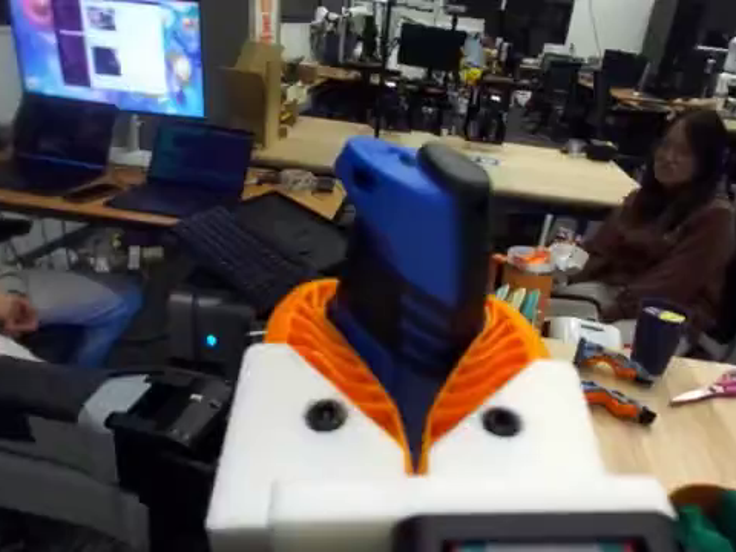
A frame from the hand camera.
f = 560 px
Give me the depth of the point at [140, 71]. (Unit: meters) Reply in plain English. The point at [140, 71] sits 2.087 m from the camera.
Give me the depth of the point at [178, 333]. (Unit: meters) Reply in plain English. The point at [178, 333] sits 1.591 m from the camera.
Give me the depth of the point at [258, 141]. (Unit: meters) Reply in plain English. The point at [258, 141] sits 2.381 m from the camera.
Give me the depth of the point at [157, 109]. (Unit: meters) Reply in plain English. The point at [157, 109] sits 2.129 m from the camera.
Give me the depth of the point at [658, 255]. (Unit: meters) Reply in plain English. The point at [658, 255] sits 1.609 m from the camera.
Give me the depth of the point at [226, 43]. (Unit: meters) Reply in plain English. The point at [226, 43] sits 2.145 m from the camera.
